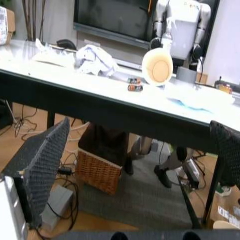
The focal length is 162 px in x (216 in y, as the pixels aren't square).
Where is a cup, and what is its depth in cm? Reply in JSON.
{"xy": [159, 65], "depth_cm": 48.4}
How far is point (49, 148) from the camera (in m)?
0.087
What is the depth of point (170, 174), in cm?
145.0
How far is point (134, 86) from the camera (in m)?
0.353
